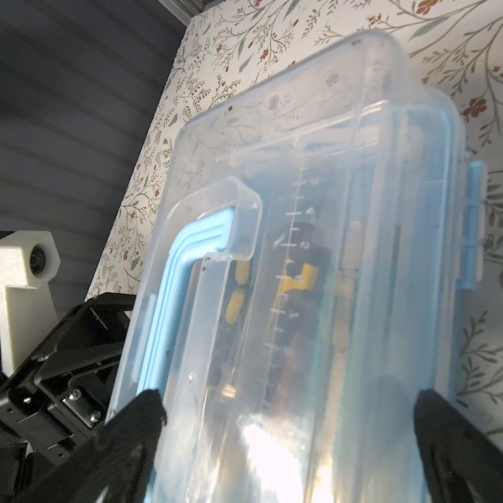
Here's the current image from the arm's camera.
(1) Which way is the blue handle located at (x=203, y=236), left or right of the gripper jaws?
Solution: left
